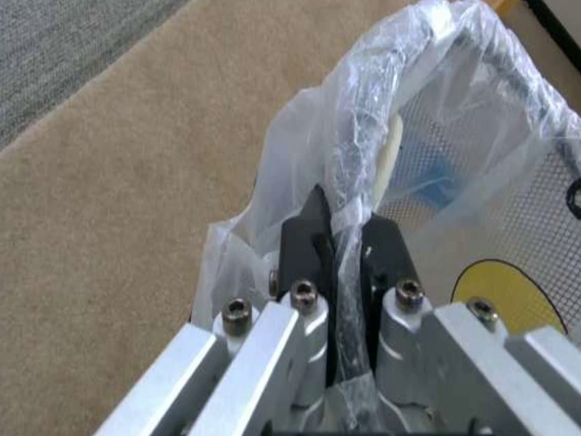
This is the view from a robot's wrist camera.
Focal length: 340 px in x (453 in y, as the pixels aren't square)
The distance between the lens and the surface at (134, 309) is 386mm.
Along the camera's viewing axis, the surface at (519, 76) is 167mm out.
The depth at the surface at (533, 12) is 1330mm.
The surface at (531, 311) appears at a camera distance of 213mm.
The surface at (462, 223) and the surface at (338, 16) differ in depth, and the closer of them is the surface at (462, 223).
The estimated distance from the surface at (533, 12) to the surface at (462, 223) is 1568mm.
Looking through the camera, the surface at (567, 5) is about 1273mm away.
